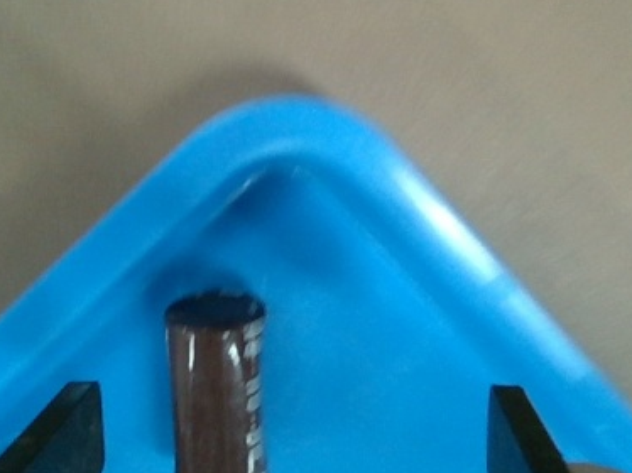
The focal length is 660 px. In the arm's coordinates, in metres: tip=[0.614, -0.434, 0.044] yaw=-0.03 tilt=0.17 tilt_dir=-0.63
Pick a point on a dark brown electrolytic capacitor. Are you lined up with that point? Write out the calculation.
Dark brown electrolytic capacitor: pixel (215, 402)
Where the gripper would land: (283, 340)
Error right in the picture: about -0.022 m
Error up in the picture: about -0.008 m
Picture right, in the arm's axes = (cos(yaw), sin(yaw)) = (cos(-0.03), sin(-0.03)) = (1.000, -0.030)
Picture up, in the arm's axes = (-sin(yaw), cos(yaw)) = (0.030, 1.000)
Move = error right * picture right + error up * picture up = -0.022 * (1.000, -0.030) + (-0.008) * (0.030, 1.000) = (-0.022, -0.007) m
New position = tip + move = (0.614, -0.434) + (-0.022, -0.007) = (0.592, -0.441) m
Distance to move = sqrt((-0.022)^2 + (-0.007)^2) = 0.023 m
Lined up (within 0.02 m)? 0.023 >= 0.02, so no
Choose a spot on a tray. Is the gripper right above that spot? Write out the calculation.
Tray: pixel (44, 343)
Where the gripper would land: (283, 340)
Error right in the picture: about -0.064 m
Error up in the picture: about 0.018 m
Picture right, in the arm's axes = (cos(yaw), sin(yaw)) = (cos(-0.03), sin(-0.03)) = (1.000, -0.030)
Picture up, in the arm's axes = (-sin(yaw), cos(yaw)) = (0.030, 1.000)
Move = error right * picture right + error up * picture up = -0.064 * (1.000, -0.030) + 0.018 * (0.030, 1.000) = (-0.063, 0.020) m
New position = tip + move = (0.614, -0.434) + (-0.063, 0.020) = (0.551, -0.414) m
Distance to move = sqrt((-0.063)^2 + 0.020^2) = 0.066 m
Lined up (within 0.02 m)? 0.066 >= 0.02, so no
